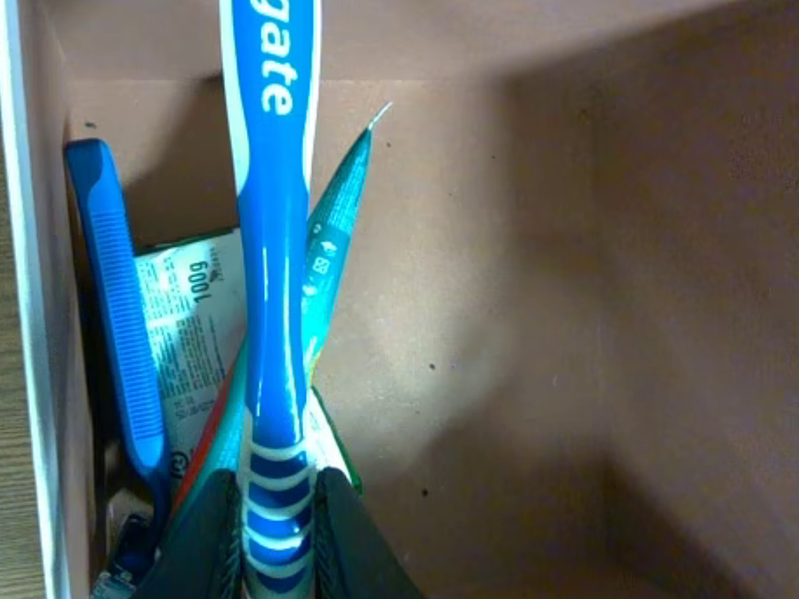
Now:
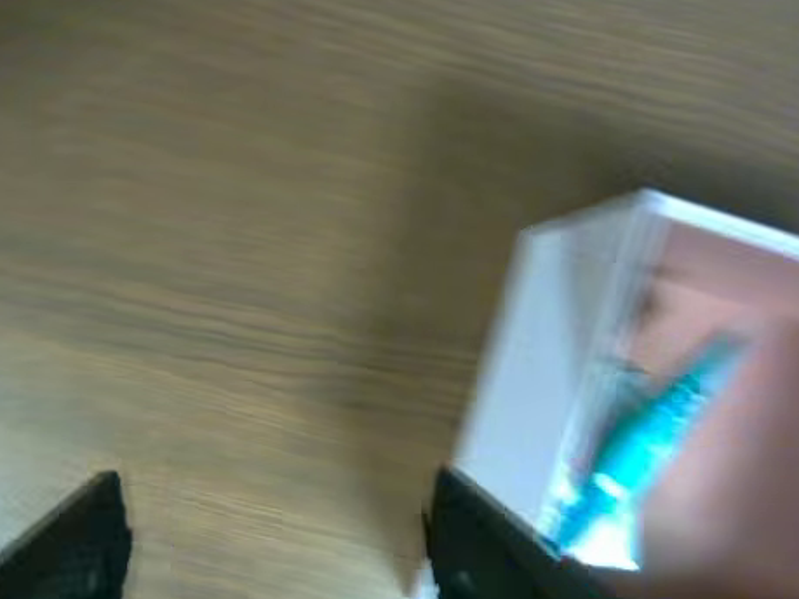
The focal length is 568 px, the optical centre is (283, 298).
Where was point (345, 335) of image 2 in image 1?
out of view
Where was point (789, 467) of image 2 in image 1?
[512, 291]
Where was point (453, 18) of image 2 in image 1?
out of view
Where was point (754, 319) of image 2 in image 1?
[425, 110]
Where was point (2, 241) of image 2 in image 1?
out of view
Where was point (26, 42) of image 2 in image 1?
out of view
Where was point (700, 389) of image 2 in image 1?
[327, 227]
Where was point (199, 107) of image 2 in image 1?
out of view
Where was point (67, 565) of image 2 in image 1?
on the gripper
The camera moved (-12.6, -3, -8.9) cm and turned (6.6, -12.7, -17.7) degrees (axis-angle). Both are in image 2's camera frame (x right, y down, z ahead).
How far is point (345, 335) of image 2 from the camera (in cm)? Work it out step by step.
Same point in image 1: out of view, so can't triangulate
Depth by eye: about 27.6 cm
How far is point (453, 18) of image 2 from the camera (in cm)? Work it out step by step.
Same point in image 1: out of view, so can't triangulate
Depth by eye: about 28.5 cm
